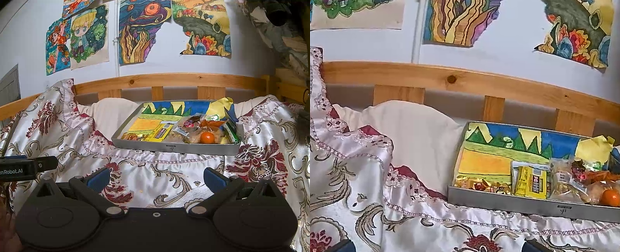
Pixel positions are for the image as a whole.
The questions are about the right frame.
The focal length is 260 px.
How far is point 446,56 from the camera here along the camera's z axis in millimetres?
640

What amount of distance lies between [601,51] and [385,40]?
59.1 cm

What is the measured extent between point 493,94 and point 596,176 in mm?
293

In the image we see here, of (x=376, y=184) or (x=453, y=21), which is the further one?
(x=453, y=21)

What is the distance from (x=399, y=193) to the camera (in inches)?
14.36

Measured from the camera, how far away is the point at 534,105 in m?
0.628

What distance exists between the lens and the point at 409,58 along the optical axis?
63.2cm

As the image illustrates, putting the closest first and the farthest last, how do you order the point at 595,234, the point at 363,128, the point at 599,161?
the point at 595,234 < the point at 363,128 < the point at 599,161

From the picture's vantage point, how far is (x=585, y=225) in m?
0.352

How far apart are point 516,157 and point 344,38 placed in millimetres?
512

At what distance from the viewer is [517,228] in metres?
0.343

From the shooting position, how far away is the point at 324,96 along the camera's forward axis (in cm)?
47.3

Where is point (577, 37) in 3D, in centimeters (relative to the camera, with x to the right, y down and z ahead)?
(31.4, -25.8, 65.7)

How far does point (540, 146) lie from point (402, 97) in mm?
329

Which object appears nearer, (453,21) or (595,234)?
(595,234)

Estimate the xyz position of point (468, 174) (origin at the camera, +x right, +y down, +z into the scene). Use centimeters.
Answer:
(0.7, 8.6, 46.1)

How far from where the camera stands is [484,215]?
0.355m

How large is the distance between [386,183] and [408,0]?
467mm

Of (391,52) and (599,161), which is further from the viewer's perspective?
(391,52)

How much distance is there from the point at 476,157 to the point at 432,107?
0.171 m

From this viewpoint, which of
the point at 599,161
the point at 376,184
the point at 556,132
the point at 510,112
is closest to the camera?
the point at 376,184

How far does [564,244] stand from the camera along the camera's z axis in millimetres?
316

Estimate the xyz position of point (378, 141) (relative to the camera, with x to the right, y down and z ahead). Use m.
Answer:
(-0.141, 0.023, 0.410)
